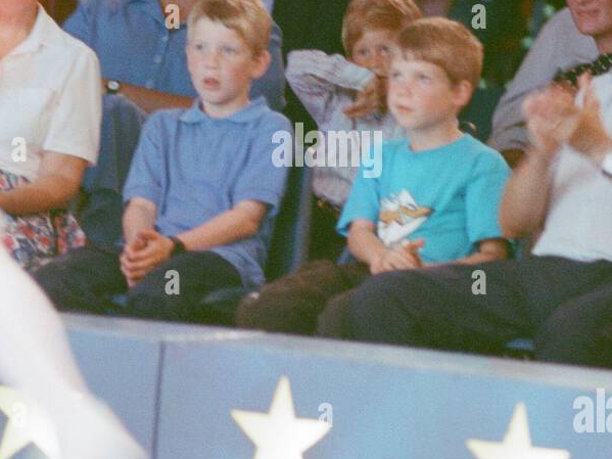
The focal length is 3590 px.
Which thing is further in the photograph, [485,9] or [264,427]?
[485,9]

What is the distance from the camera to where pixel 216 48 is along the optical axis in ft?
29.0

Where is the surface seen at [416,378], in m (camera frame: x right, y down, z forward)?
(0.21, 0.29, 6.97)

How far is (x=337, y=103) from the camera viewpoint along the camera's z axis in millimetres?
9005

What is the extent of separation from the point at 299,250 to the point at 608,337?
1784mm

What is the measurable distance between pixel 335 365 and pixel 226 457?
346 millimetres

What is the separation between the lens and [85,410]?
5516 mm

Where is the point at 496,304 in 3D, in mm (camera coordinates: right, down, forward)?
(416, 163, 7859)

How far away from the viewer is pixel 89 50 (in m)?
9.16

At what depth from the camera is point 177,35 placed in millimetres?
9560

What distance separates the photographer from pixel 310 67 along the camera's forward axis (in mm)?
9130

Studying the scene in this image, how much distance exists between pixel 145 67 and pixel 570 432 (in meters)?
3.19

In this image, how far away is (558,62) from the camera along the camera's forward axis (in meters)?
8.81

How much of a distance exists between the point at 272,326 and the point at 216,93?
1.01 meters

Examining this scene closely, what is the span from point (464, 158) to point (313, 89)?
0.89 meters

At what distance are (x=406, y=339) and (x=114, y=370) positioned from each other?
0.66 metres

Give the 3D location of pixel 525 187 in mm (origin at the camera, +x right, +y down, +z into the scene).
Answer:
(493, -94, 8051)

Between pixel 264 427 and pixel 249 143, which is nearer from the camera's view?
pixel 264 427

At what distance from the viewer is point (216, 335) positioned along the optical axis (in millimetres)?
7546

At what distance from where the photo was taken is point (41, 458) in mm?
7449
